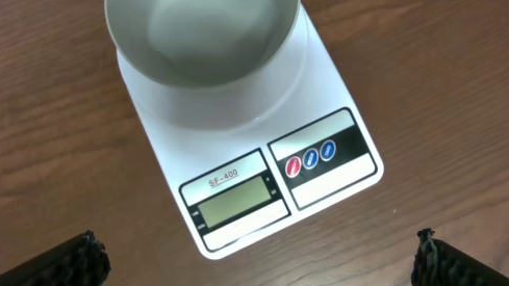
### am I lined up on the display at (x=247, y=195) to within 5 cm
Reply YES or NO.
NO

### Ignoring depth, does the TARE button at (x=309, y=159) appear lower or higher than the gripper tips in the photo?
higher

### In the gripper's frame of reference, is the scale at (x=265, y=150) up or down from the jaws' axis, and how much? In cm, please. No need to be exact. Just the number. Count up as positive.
-5

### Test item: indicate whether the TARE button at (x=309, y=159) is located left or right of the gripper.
right

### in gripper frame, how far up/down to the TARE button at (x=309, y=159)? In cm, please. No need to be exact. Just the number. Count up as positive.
-5

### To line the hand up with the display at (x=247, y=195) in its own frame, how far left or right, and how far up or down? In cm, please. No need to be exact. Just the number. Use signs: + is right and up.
[-1, -8]

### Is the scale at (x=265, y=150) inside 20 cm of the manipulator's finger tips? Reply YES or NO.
YES

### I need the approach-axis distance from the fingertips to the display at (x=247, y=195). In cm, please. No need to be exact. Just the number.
14

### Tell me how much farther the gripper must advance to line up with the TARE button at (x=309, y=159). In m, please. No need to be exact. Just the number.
0.15

